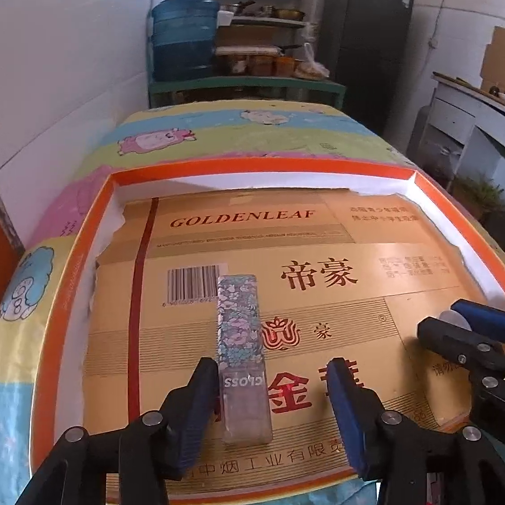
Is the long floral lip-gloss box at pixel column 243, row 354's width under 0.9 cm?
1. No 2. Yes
1
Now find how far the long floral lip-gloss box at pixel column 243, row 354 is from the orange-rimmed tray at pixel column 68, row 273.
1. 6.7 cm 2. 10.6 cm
2
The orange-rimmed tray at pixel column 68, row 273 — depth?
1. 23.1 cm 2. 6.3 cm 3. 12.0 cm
3
